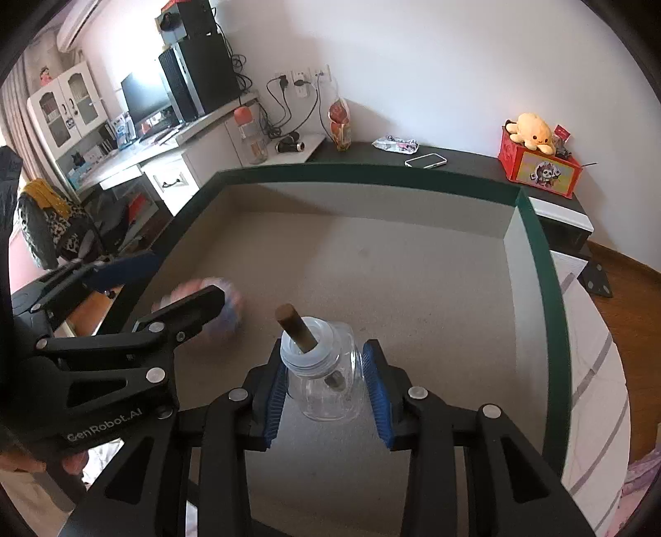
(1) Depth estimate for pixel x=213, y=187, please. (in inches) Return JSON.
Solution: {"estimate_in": 8.6}
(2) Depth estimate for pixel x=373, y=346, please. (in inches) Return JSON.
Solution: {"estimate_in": 4.2}
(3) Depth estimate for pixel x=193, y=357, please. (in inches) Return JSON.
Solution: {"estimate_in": 6.4}
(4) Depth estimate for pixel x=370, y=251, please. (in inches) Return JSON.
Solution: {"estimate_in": 7.6}
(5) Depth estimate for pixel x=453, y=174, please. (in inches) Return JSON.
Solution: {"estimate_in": 6.2}
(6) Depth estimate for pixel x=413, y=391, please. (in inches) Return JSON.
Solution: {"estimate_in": 3.0}
